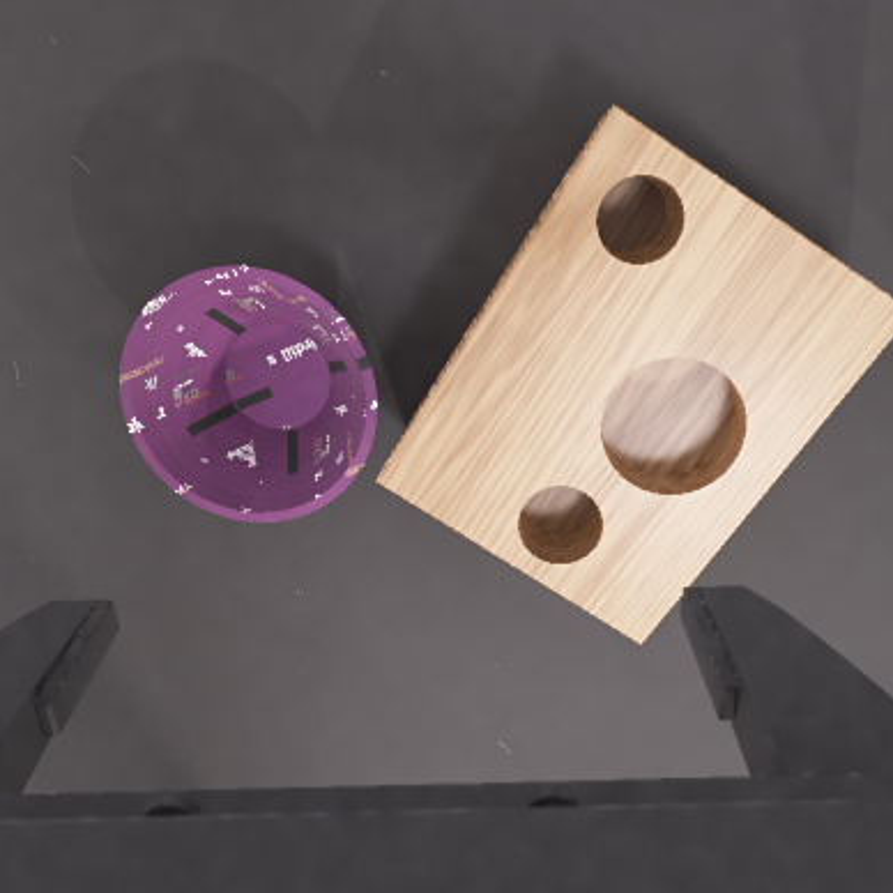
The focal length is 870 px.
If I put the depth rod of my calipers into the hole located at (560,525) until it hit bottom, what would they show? 24 mm
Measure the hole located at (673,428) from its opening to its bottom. 18 mm
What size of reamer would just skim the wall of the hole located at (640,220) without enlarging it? 22 mm
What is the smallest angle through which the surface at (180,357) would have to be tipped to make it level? 58 deg
